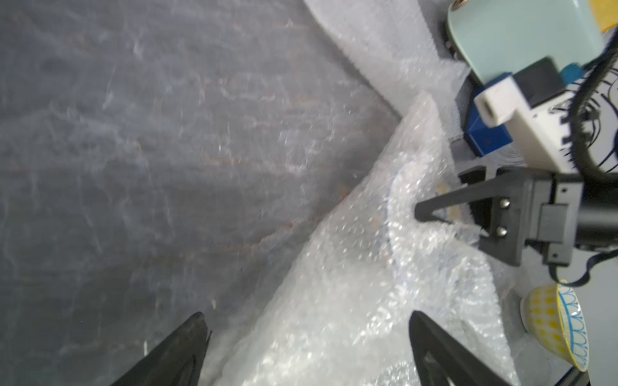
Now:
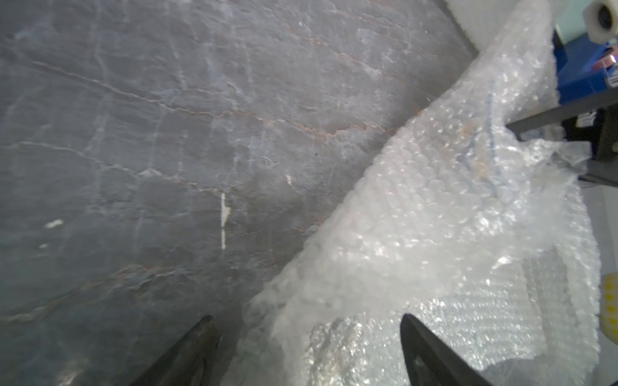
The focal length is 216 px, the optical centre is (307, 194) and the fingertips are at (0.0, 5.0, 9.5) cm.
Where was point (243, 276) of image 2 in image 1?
out of view
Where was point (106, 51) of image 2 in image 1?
[16, 245]
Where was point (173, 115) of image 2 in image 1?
[90, 284]
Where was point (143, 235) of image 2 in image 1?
out of view
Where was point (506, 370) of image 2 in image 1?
out of view
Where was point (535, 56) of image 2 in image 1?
[426, 151]
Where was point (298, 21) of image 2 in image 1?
[218, 146]
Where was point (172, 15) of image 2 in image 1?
[84, 185]
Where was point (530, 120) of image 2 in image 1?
[435, 202]
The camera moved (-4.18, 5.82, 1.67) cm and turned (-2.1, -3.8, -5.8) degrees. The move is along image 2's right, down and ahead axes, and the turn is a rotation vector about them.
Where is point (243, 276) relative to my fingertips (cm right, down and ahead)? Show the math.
Same point in image 1: out of view, so can't triangulate
Estimated depth ≈ 10.0 cm
Right of the camera ≈ -3.0 cm
Down from the camera ≈ 3.5 cm
Offset = (right, down, depth) − fingertips = (-3.0, 3.5, 10.0) − (0.0, 5.0, 9.5) = (-3.0, -1.5, 0.5) cm
Between the fingers? maybe
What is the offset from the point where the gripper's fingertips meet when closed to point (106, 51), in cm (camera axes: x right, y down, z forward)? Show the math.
Same point in image 1: (16, 245)
Lens distortion: small
Corrected for the turn = (16, 245) rotated by (2.1, 3.8, 5.8) degrees = (52, 207)
Disparity in y = 207 − 51 = 156 px
Pixels from centre = 207 − 194 = 13 px
Depth = (focal length × move down − pixels from centre × move ahead) ÷ disparity = (216 × 5.82 − 13 × 1.67) ÷ 156 = (1257.12 − 21.71) ÷ 156 = 1235.41 ÷ 156 = 7.9 cm
Right of the camera ≈ -7.4 cm
Down from the camera ≈ -4.9 cm
Offset = (right, down, depth) − fingertips = (-7.4, -4.9, 7.9) − (0.0, 5.0, 9.5) = (-7.4, -9.9, -1.6) cm
Between the fingers? no
